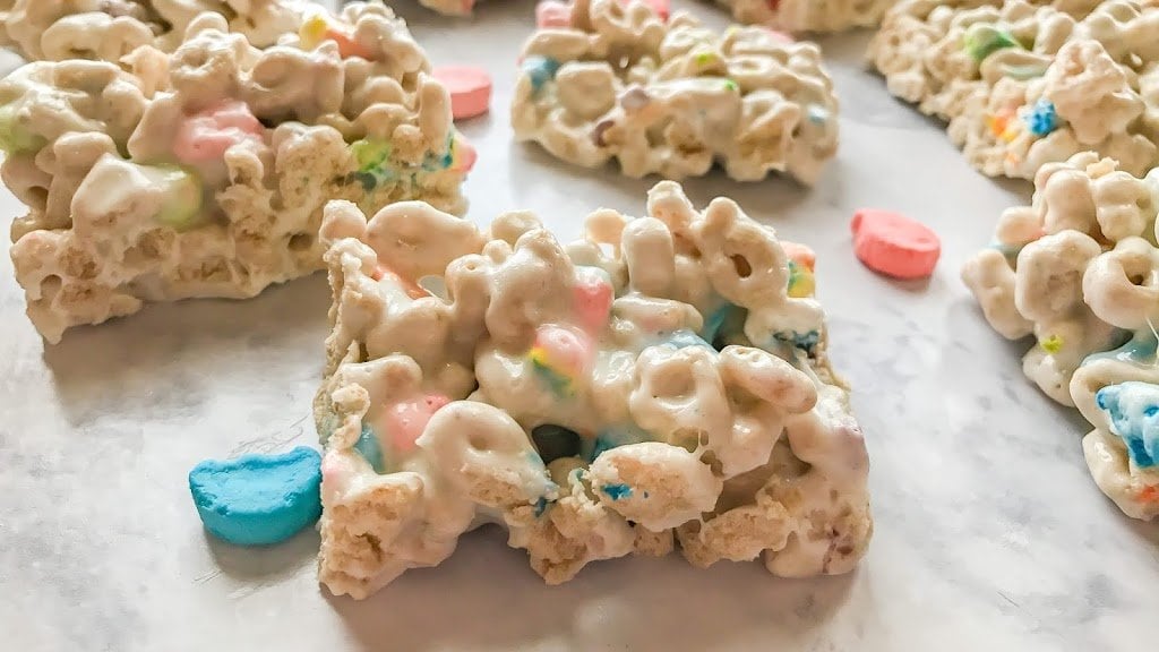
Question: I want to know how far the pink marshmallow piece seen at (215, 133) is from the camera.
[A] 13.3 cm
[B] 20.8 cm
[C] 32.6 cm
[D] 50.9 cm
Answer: [B]

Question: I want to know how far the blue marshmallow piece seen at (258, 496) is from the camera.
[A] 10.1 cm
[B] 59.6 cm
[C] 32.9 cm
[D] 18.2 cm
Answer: [D]

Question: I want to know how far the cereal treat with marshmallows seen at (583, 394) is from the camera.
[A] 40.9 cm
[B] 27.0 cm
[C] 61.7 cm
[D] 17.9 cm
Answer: [D]

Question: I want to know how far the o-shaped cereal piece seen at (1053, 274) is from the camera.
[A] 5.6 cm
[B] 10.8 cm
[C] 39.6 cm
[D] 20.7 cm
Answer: [D]

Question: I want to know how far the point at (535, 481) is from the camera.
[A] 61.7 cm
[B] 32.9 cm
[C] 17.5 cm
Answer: [C]

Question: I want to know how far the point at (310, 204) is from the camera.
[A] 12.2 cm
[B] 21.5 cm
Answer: [B]

